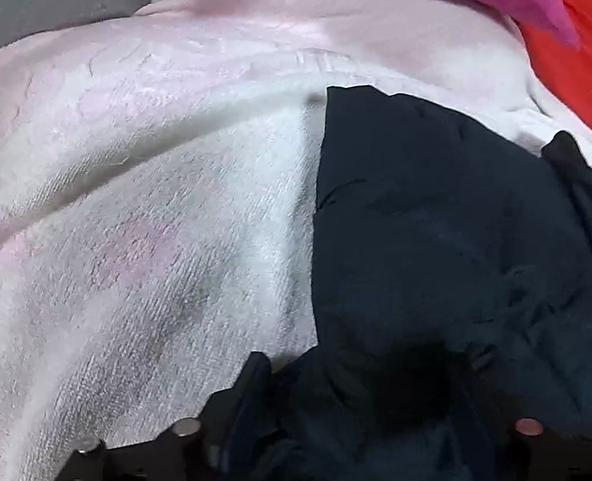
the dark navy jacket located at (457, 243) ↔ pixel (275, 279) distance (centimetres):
7.7
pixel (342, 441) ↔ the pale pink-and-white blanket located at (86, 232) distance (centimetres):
13.3
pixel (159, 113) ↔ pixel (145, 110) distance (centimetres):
0.9
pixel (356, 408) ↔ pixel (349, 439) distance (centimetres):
1.1
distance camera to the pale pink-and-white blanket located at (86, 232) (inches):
5.3
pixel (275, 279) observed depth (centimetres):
14.9
